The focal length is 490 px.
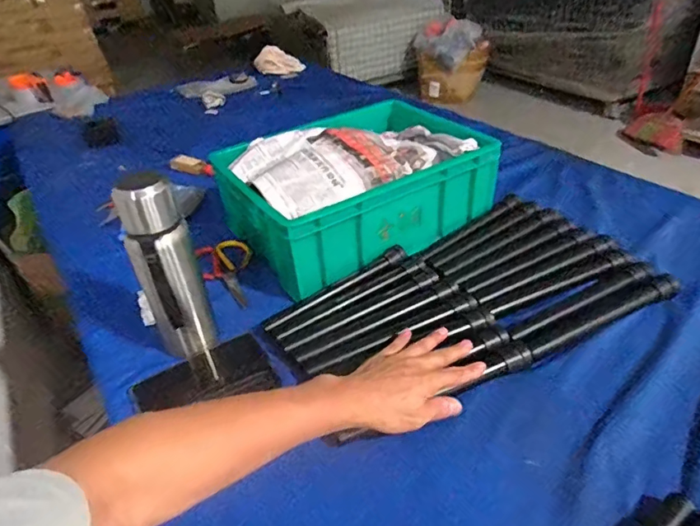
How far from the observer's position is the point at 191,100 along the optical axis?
4.875ft

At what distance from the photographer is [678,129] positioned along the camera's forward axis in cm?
233.8

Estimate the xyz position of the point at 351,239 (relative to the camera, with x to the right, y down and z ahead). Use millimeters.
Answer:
(2, -34, 708)

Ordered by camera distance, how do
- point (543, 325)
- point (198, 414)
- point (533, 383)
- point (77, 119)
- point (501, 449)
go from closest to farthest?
point (198, 414)
point (501, 449)
point (533, 383)
point (543, 325)
point (77, 119)

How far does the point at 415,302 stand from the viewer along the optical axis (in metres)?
0.67

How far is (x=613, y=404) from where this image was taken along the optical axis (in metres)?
0.55

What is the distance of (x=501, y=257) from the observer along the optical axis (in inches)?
29.63

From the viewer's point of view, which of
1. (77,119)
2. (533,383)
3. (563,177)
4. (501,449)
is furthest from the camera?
(77,119)

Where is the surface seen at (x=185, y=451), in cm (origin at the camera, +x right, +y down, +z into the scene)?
(-12.8, 14.6, 38.2)

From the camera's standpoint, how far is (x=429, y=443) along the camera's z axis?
519 millimetres

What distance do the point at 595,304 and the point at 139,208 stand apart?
1.886 ft

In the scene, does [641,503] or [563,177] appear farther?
[563,177]

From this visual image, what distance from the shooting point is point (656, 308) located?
0.64 m

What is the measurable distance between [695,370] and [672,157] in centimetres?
219.8

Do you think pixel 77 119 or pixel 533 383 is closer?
pixel 533 383

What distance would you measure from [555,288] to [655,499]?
0.969 ft

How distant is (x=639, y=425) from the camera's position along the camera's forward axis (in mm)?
521

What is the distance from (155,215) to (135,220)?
24 mm

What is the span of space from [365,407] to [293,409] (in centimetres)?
7.6

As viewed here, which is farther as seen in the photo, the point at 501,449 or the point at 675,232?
the point at 675,232

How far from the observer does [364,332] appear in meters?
0.65

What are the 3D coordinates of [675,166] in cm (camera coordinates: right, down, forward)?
(152.8, -45.0, 230.3)

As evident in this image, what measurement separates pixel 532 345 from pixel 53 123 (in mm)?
1532
